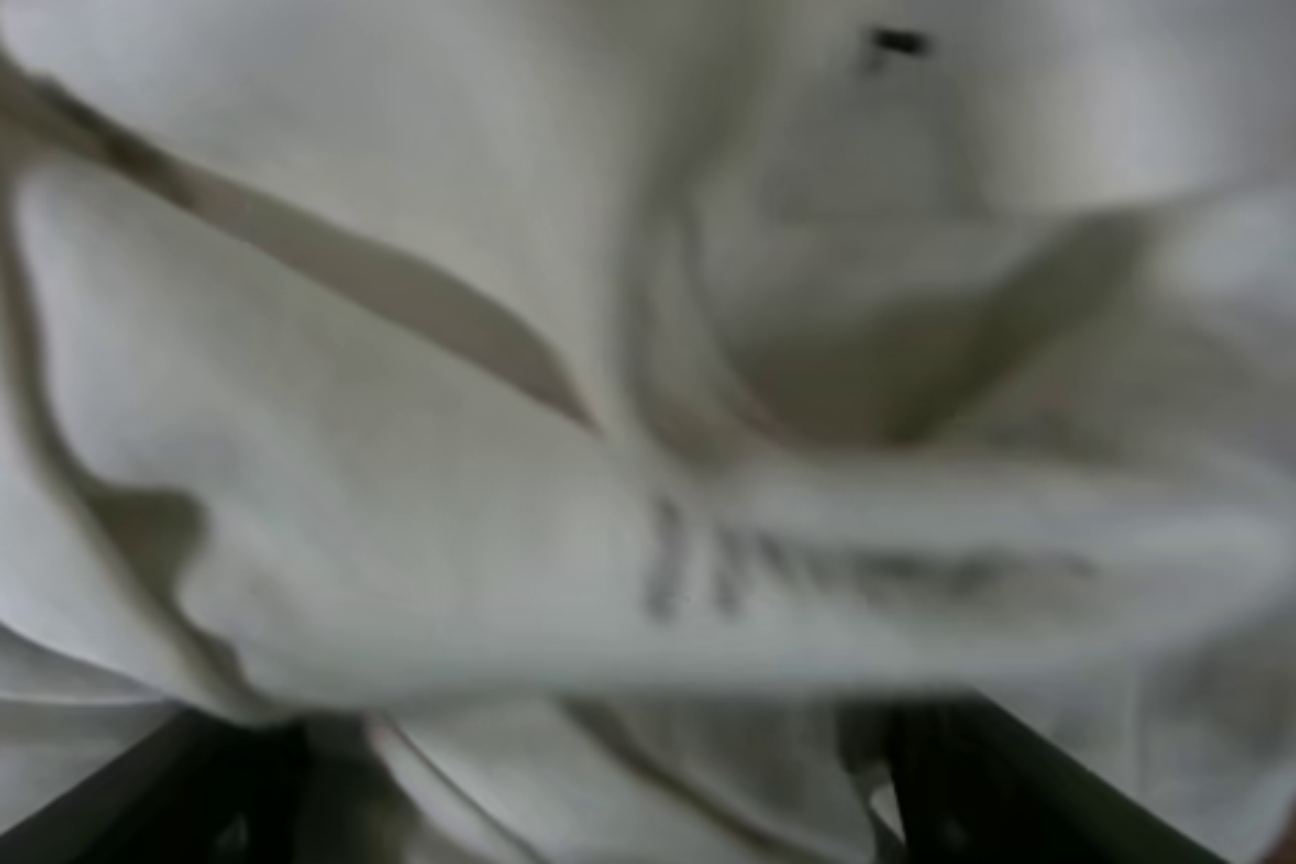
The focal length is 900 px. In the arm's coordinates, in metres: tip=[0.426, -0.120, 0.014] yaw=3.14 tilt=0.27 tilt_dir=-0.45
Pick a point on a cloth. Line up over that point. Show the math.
Cloth: at (337, 359)
Spot straight below the gripper: (596, 704)
Gap right in the image ≈ -0.019 m
Gap up in the image ≈ 0.041 m
Image right, in the arm's axes = (cos(yaw), sin(yaw)) = (cos(3.14), sin(3.14)) = (-1.000, 0.002)
Image up, in the arm's axes = (-sin(yaw), cos(yaw)) = (-0.002, -1.000)
Move = gap right * image right + gap up * image up = -0.019 * (-1.000, 0.002) + 0.041 * (-0.002, -1.000) = (0.019, -0.041) m
Target = tip + move = (0.426, -0.120) + (0.019, -0.041) = (0.445, -0.161) m
Length of the move = sqrt(0.019^2 + (-0.041)^2) = 0.045 m
Already lined up (within 0.02 m)? 0.045 >= 0.02, so no
